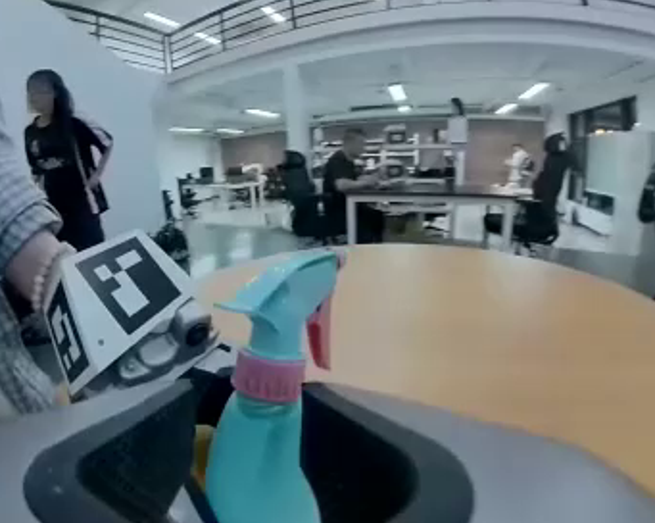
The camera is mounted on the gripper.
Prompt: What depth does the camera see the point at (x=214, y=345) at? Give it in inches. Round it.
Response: The camera is 7 in from the point at (x=214, y=345).

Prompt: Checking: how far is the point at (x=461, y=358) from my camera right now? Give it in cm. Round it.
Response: 34 cm, roughly.

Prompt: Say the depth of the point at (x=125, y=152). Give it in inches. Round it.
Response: Around 86 in.

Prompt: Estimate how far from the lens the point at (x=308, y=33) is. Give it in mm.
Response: 3228 mm or so.

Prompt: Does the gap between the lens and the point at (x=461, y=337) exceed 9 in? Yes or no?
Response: Yes.

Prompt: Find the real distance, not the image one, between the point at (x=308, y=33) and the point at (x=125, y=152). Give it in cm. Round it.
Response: Somewhere around 282 cm.

